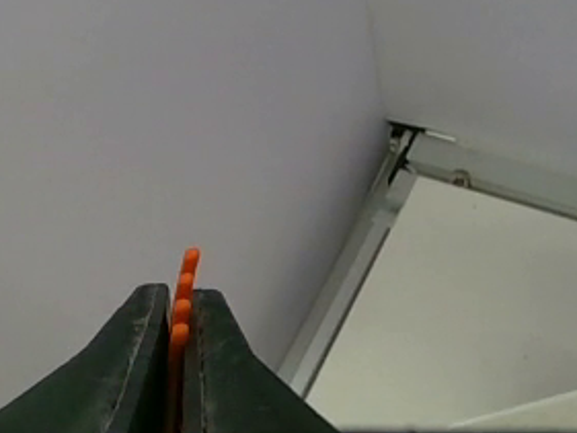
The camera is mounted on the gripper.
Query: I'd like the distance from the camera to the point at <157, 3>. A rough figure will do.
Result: 10 in
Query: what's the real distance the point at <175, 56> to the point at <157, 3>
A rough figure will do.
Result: 1 in
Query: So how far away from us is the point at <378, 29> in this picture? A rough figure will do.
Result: 17 in
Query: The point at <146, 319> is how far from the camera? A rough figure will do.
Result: 5 in
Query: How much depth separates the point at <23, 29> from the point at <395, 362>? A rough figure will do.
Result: 8 in
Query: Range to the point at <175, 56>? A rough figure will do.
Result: 11 in
